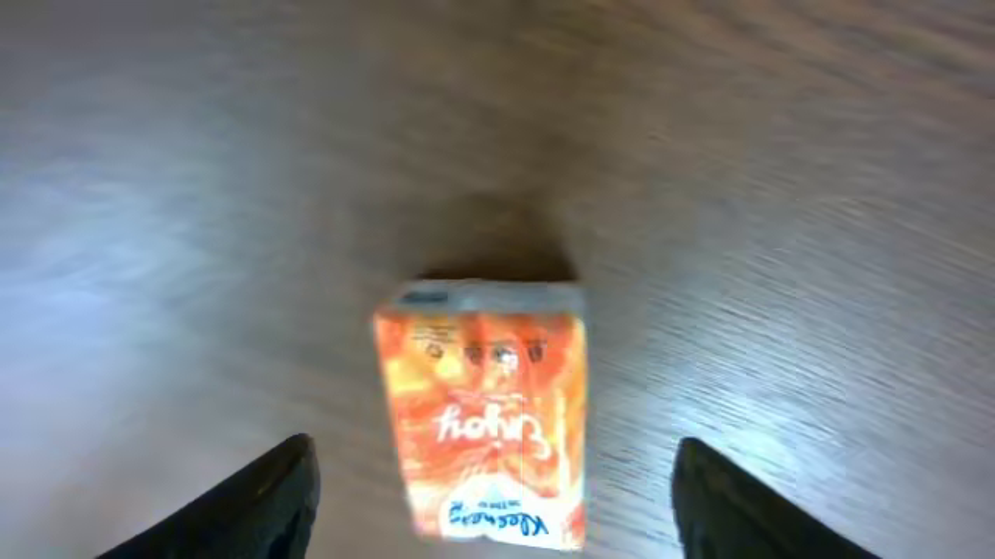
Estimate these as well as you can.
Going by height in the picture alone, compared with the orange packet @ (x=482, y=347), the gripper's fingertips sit lower.
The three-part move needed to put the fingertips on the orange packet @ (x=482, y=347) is 0.1 inches left, 0.4 inches up and 1.0 inches forward.
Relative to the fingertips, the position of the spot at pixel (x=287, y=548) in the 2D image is lower.
